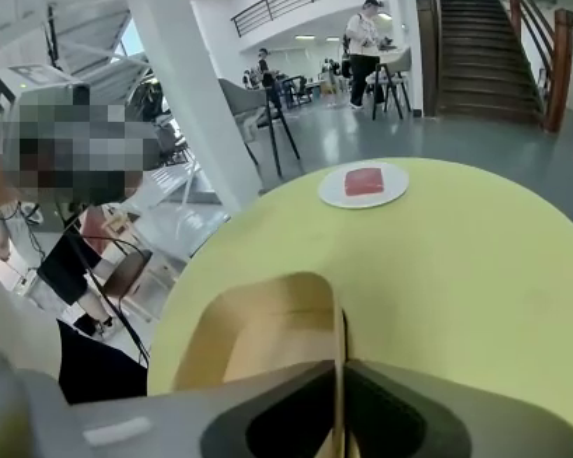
Q1. How far away from the viewer does the spot at pixel [378, 184] sit (inches)?
A1. approx. 11.8 in

Q2. Depth to the spot at pixel [310, 154], please. Use inches.
A2. approx. 76.3 in

Q3. Please tell me whether the spot at pixel [461, 250] or the spot at pixel [213, 137] is farther from the camera.
A3. the spot at pixel [213, 137]

Q4. From where this photo was taken, how far away is the spot at pixel [287, 195] (inches)?
A4. approx. 16.0 in

Q5. How far from the spot at pixel [350, 217] is the spot at pixel [287, 195] (inches)?
A5. approx. 6.2 in

Q6. Camera-to-spot at pixel [224, 182] range (inches)?
A6. approx. 54.5 in

Q7. Work out how far the spot at pixel [350, 217] is from the camera's viewpoint. Use inches.
A7. approx. 11.2 in

